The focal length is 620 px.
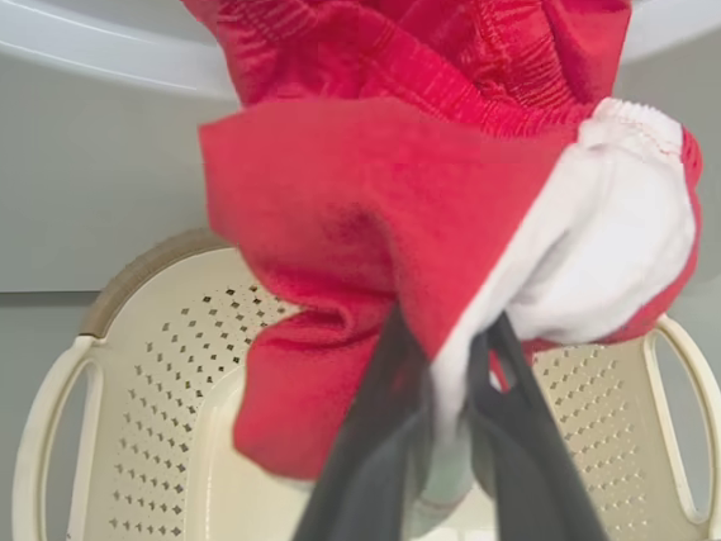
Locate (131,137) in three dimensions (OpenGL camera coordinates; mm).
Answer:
(-89, 52, -250)

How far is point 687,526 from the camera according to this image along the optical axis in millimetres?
249

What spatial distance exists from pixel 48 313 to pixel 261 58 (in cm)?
32.5

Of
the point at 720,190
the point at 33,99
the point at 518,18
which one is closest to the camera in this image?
the point at 518,18

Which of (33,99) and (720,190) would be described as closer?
(33,99)

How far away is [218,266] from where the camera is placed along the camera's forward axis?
1.045ft

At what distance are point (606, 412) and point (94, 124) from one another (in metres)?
0.267

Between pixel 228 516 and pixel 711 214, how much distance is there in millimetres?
323

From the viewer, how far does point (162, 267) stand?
11.50 inches

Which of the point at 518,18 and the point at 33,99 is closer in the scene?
the point at 518,18

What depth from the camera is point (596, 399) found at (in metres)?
0.318

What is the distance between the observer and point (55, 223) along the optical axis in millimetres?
312

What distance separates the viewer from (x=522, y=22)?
0.455 feet

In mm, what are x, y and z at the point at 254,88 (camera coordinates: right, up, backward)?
(-25, 43, -147)

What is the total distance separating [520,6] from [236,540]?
0.323m

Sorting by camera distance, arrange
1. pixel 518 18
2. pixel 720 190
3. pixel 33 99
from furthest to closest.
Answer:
pixel 720 190
pixel 33 99
pixel 518 18

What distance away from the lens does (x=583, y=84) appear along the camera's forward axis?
15.0 centimetres

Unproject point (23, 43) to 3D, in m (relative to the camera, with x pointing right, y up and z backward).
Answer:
(-0.110, 0.074, -0.208)

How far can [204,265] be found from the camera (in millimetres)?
311

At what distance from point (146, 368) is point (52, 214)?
0.085m

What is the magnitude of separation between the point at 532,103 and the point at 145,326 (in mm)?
228

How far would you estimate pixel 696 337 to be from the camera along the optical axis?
0.434 metres
